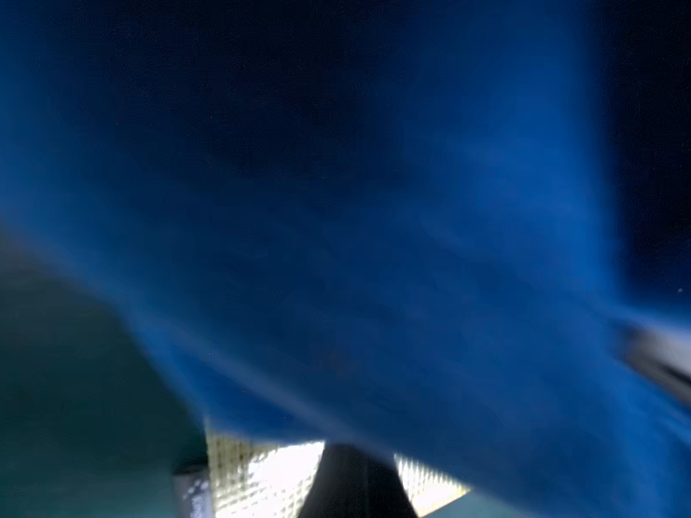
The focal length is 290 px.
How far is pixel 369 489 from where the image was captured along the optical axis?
0.199 feet

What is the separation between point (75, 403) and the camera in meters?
0.066

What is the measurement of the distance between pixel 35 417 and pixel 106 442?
0.57 inches

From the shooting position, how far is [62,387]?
0.064 m

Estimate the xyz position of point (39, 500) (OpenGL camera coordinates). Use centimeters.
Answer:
(-7.1, -5.2, -7.2)

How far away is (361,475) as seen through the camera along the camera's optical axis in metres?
0.066

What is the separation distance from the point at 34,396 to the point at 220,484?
4.9cm

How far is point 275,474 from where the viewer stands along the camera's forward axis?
9.1 centimetres

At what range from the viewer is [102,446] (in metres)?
0.072

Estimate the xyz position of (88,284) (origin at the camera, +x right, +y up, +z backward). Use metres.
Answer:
(-0.048, -0.004, -0.057)

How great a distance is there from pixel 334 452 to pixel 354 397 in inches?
0.77

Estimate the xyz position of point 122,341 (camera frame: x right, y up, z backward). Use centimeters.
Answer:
(-4.7, -1.6, -6.4)

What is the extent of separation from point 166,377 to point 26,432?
0.089 ft

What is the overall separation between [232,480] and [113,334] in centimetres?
5.3

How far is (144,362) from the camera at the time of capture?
68mm

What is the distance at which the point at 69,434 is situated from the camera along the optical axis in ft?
0.224

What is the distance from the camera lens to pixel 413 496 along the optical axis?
126 millimetres
